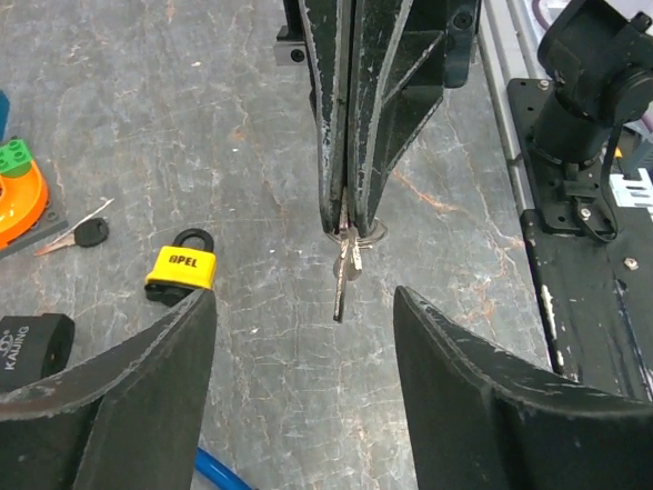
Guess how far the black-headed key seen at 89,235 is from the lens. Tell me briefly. The black-headed key seen at 89,235 is at a depth of 40.3 centimetres.
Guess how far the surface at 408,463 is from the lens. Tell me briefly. The surface at 408,463 is at a depth of 32.3 centimetres.
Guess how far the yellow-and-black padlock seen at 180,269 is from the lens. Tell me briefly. The yellow-and-black padlock seen at 180,269 is at a depth of 36.3 centimetres.
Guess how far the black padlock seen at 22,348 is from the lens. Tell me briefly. The black padlock seen at 22,348 is at a depth of 32.5 centimetres.
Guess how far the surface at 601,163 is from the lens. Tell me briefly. The surface at 601,163 is at a depth of 46.2 centimetres.
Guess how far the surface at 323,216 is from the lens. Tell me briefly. The surface at 323,216 is at a depth of 13.8 centimetres.
